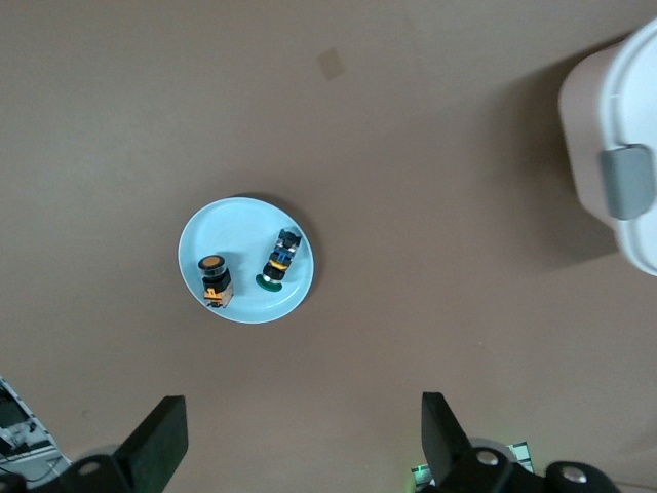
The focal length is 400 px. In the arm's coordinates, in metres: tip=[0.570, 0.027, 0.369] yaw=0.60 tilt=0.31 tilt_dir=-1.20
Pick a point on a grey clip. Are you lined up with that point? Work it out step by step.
Grey clip: pixel (626, 182)
Spot straight below the gripper: (343, 189)
Gap right in the image ≈ 0.247 m
Gap up in the image ≈ 0.043 m
Image right, in the arm's axes = (cos(yaw), sin(yaw)) = (cos(0.60), sin(0.60)) = (0.825, 0.565)
Image up, in the arm's axes = (-sin(yaw), cos(yaw)) = (-0.565, 0.825)
Move = gap right × image right + gap up × image up = 0.247 × (0.825, 0.565) + 0.043 × (-0.565, 0.825) = (0.179, 0.175) m
Goal = tip + move = (0.570, 0.027) + (0.179, 0.175) = (0.749, 0.202) m
Distance to move = √(0.179² + 0.175²) = 0.250 m
Lined up (within 0.02 m)? 0.250 ≥ 0.02, so no
